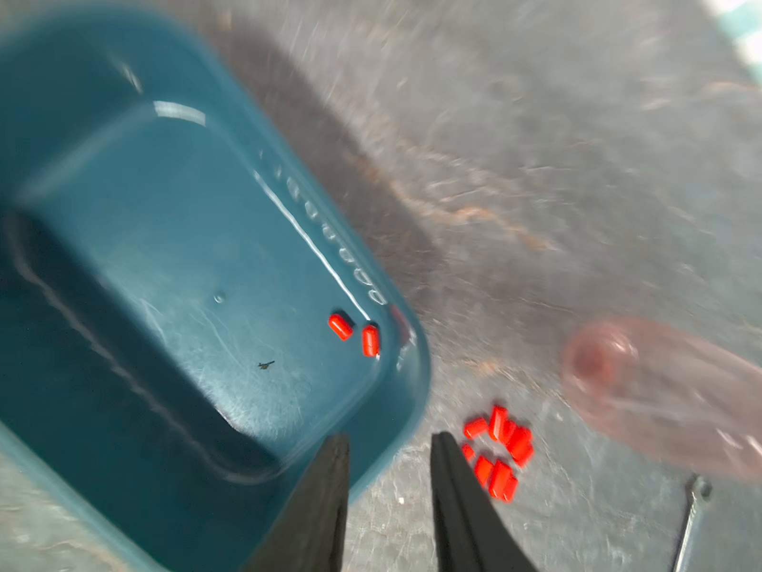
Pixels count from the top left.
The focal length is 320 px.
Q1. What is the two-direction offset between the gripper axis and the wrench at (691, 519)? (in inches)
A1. It's 10.9 in to the right and 9.0 in down in the gripper's frame.

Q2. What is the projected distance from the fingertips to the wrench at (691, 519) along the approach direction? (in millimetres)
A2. Still 109 mm.

